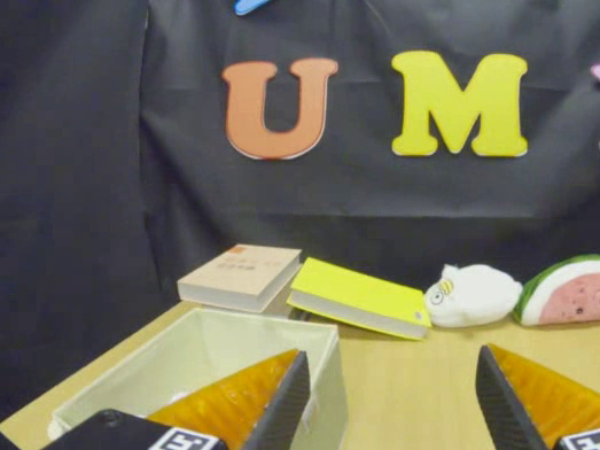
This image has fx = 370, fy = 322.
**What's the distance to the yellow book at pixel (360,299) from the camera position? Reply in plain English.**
Seen from the camera, the yellow book at pixel (360,299) lies at a depth of 65.7 centimetres.

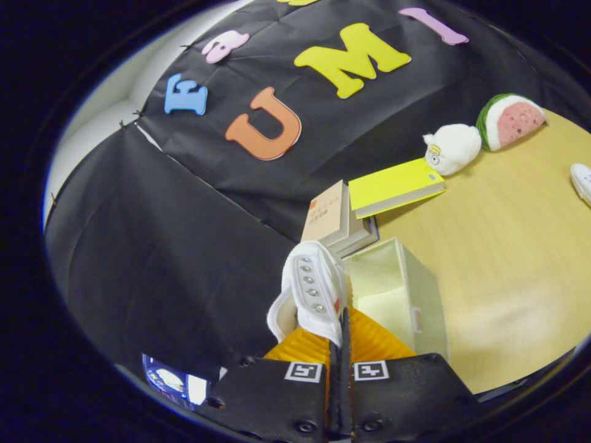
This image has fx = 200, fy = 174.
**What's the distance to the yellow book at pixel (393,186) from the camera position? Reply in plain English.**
Seen from the camera, the yellow book at pixel (393,186) lies at a depth of 49.4 centimetres.

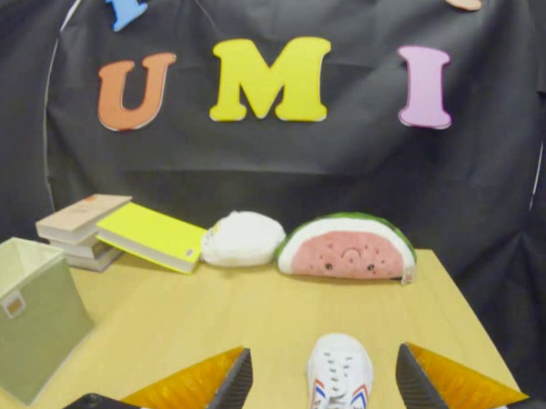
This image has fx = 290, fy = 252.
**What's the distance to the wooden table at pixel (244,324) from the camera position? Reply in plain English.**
Seen from the camera, the wooden table at pixel (244,324) lies at a depth of 44.5 centimetres.

